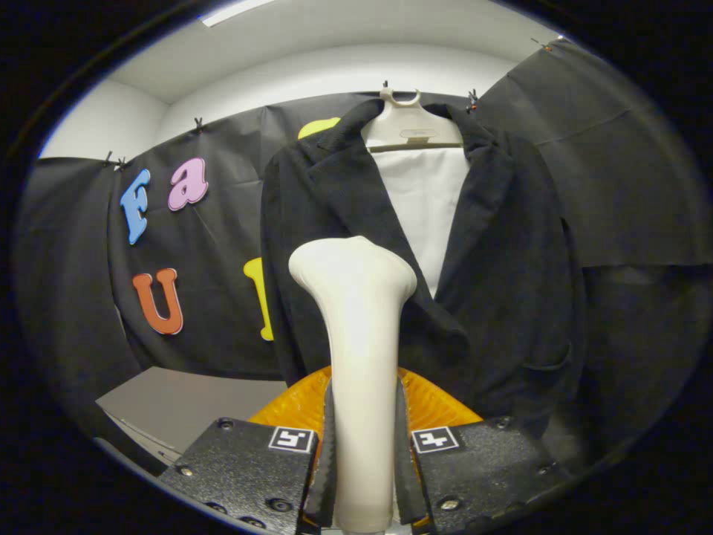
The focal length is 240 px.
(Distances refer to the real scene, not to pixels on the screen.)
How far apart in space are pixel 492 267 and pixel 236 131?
0.986 metres

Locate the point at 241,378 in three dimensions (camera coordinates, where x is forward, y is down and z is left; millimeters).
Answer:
(763, 495, 462)

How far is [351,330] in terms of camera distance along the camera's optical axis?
12.1 cm

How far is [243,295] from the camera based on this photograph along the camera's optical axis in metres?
0.743

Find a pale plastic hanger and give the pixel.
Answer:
(411, 128)

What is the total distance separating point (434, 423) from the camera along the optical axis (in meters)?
0.072

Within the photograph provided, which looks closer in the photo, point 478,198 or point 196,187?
point 478,198

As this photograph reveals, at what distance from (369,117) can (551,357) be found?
452 millimetres

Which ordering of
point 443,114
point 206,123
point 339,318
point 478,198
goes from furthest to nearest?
point 206,123
point 443,114
point 478,198
point 339,318

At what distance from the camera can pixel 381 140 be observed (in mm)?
253

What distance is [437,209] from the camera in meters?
0.247

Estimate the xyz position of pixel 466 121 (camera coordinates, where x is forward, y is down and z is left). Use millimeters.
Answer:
(227, -218, -138)

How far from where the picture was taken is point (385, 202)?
0.241m

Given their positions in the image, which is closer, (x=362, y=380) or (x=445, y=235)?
(x=362, y=380)

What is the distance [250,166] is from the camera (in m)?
0.713

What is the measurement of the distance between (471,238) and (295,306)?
21.2 cm

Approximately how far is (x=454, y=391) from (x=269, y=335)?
674 mm

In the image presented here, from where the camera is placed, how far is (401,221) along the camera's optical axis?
0.832ft
